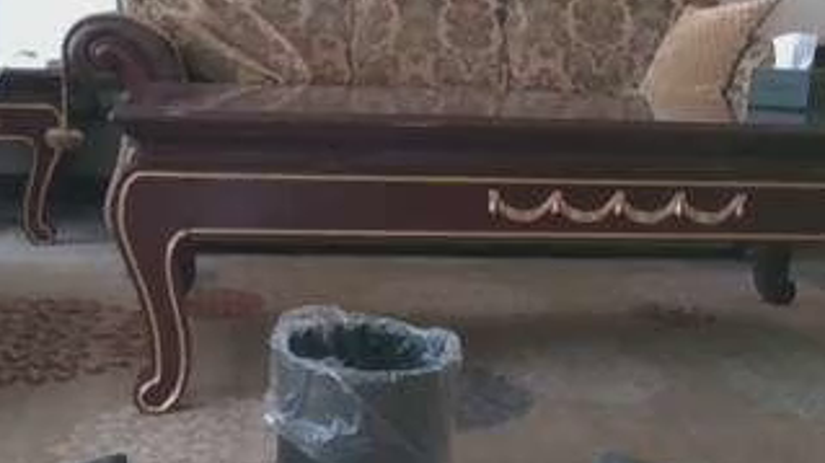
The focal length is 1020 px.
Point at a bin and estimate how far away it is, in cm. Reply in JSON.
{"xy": [360, 430], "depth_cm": 116.8}
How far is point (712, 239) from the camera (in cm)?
176.7
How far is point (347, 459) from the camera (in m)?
1.176
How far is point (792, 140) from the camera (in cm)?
171.7
